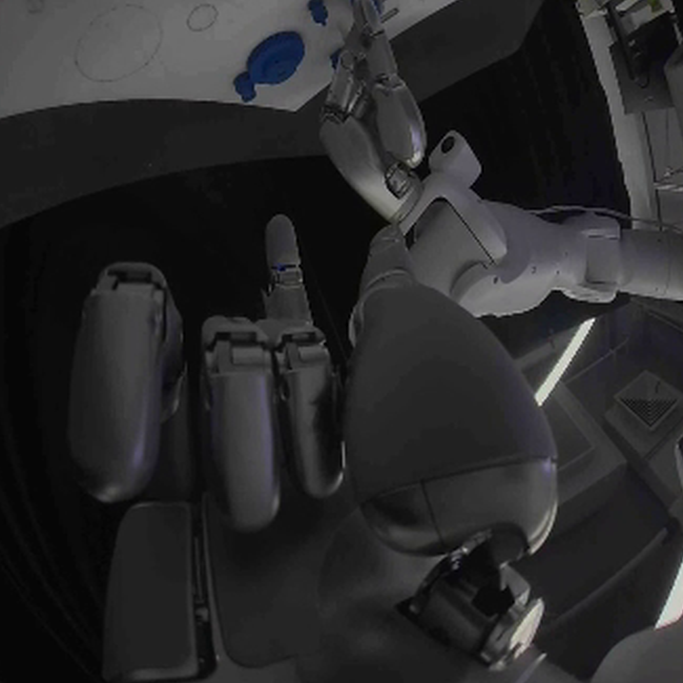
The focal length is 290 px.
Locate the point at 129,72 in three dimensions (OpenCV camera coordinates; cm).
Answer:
(-16.4, -15.5, 13.5)

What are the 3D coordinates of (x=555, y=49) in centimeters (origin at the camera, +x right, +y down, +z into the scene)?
(114.5, -118.4, 87.5)

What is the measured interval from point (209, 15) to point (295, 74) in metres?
0.165

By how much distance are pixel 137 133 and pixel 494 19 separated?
1.790 ft

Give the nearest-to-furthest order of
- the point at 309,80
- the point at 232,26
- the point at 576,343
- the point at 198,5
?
1. the point at 198,5
2. the point at 232,26
3. the point at 309,80
4. the point at 576,343

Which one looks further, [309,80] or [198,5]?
[309,80]

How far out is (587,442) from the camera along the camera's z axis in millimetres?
1793

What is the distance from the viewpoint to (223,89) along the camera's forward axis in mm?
231

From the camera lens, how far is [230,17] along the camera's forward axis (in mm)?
146

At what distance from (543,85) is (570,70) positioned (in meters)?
0.189

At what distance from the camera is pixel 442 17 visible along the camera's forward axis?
26.3 centimetres

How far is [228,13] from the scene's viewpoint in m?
0.140

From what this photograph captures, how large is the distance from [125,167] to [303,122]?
0.325 metres

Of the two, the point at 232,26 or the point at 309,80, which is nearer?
the point at 232,26

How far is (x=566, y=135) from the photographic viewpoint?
100.4 centimetres

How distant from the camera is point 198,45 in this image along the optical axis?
0.507 feet

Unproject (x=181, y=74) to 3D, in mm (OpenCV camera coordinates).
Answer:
(-142, -180, 174)

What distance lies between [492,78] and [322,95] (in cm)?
125.2

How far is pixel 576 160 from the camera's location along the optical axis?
1.005 m

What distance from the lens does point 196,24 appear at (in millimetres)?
134

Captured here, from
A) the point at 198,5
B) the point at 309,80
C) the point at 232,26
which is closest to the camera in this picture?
the point at 198,5

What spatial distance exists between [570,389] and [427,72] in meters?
2.608
